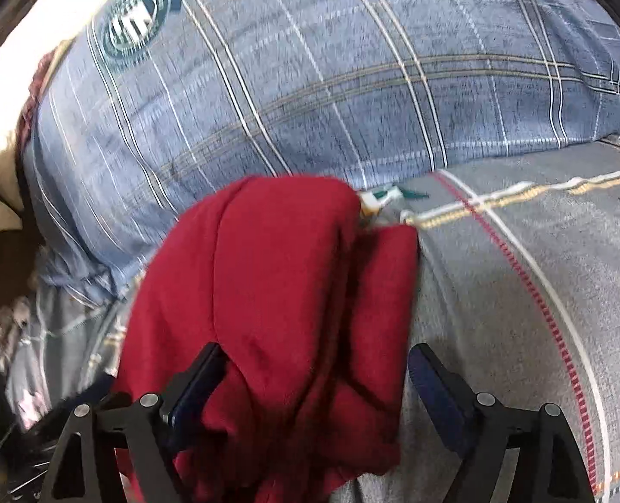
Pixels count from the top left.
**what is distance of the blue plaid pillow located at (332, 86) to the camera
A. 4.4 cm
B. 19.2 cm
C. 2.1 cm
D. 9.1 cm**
B

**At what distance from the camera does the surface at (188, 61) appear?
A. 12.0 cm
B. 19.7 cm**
B

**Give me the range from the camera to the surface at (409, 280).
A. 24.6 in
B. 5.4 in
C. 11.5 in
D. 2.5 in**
B

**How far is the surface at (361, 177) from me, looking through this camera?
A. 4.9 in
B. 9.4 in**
B

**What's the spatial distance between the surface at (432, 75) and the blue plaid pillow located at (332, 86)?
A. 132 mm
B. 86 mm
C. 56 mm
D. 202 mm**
B

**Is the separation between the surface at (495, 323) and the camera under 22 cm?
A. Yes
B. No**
A

